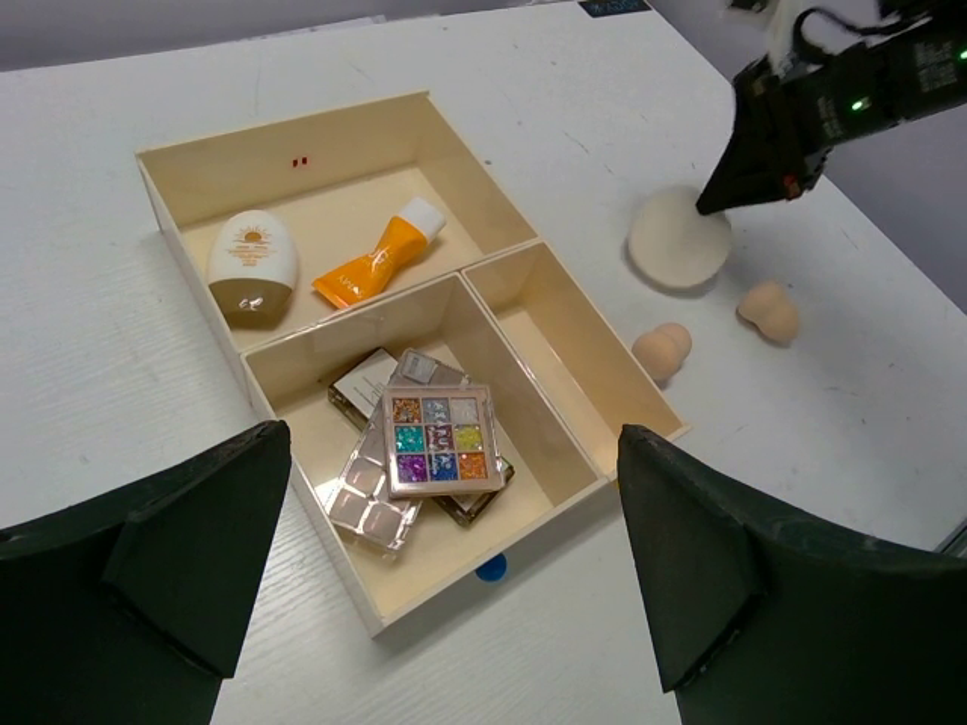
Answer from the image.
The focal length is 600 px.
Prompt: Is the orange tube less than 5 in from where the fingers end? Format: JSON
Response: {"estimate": false}

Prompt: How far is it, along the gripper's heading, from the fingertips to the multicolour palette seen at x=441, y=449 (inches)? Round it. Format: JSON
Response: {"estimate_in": 5}

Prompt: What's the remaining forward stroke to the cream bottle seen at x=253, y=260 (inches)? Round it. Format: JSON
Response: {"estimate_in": 9}

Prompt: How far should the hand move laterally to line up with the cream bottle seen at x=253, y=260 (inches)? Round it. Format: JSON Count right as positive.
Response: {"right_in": -6}

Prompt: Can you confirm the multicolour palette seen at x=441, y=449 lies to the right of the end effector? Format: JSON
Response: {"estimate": false}

